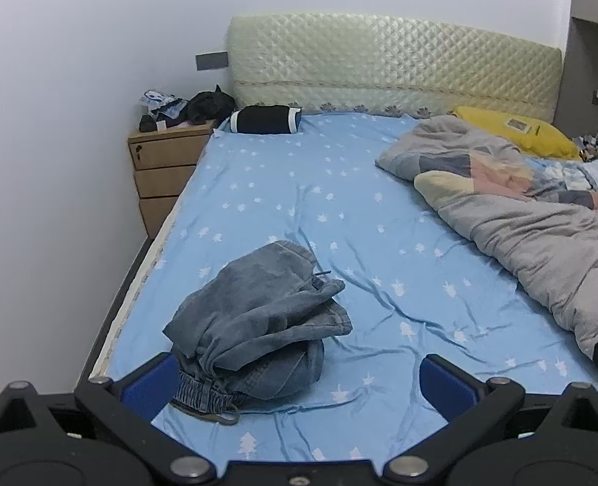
estimated depth of the denim garment at (257, 321): 0.50m.
how much farther the sheet at (390, 237) is than the point at (116, 363): 0.31m.
farther from viewpoint the point at (432, 97) vs the point at (471, 308): The point at (432, 97).
camera-to-point at (168, 180) distance: 1.65m.
